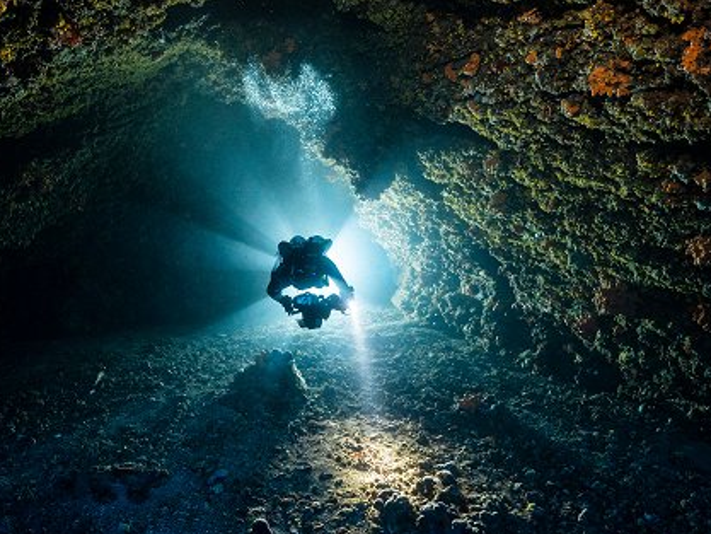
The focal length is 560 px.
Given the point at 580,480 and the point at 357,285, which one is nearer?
the point at 580,480

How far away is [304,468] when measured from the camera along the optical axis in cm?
447

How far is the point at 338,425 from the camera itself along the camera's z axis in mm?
5247

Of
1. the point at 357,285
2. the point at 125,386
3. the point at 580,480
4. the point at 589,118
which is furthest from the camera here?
the point at 357,285

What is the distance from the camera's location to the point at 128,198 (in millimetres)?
6911

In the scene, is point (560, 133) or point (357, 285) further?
point (357, 285)

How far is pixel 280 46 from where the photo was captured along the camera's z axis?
4833 mm

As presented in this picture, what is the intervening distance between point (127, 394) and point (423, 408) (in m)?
2.92

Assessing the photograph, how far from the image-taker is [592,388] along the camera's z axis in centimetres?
546

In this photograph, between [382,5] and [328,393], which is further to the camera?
[328,393]

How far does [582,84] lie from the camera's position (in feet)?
12.0

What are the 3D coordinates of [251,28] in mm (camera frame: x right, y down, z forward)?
(-896, -2043, 4725)

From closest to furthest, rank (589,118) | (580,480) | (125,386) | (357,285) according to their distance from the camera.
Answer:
1. (589,118)
2. (580,480)
3. (125,386)
4. (357,285)

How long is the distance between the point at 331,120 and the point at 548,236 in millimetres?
2327

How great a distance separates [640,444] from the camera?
473 cm

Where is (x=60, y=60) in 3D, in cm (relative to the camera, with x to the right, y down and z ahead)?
(-191, -134, 343)

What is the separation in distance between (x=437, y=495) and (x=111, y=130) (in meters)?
4.44

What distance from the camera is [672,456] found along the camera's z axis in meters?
4.56

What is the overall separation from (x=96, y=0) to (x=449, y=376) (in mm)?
4672

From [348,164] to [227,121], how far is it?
2170mm

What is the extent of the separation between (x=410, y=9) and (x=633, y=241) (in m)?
2.31

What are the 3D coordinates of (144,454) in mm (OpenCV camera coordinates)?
(-1733, 1538, 4427)

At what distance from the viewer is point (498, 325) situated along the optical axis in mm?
6304
